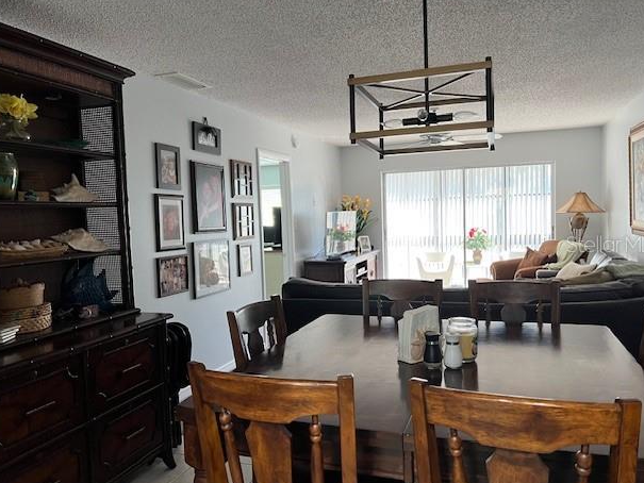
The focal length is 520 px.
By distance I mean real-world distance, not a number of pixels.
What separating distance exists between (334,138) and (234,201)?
2.59 m

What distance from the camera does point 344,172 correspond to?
7.87m

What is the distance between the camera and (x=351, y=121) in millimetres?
2152

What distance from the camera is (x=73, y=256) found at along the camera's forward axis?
8.39 ft

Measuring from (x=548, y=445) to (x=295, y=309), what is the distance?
283cm

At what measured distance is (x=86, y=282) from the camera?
8.93 feet

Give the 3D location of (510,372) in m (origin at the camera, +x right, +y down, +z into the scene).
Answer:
(0.64, 0.45, 1.75)

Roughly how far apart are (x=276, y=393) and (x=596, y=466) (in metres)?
0.73

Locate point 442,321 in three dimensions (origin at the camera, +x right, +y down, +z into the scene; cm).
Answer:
(59, 39, 252)

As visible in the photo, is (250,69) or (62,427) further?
(250,69)

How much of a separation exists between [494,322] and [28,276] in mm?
2367

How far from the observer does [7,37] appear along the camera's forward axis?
84.3 inches

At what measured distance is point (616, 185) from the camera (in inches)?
231

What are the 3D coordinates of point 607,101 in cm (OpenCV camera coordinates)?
(276, -136, 500)

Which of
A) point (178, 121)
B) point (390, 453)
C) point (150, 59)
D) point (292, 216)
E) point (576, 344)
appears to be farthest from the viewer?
point (292, 216)

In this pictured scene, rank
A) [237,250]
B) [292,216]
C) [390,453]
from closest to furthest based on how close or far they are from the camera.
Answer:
[390,453] → [237,250] → [292,216]

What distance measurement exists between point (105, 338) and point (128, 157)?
1465 millimetres

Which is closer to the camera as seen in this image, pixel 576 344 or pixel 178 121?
pixel 576 344

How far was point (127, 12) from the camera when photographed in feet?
8.02

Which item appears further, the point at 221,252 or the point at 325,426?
the point at 221,252

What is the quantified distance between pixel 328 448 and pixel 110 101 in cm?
221

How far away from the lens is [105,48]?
296 cm

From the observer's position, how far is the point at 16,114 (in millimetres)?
2270
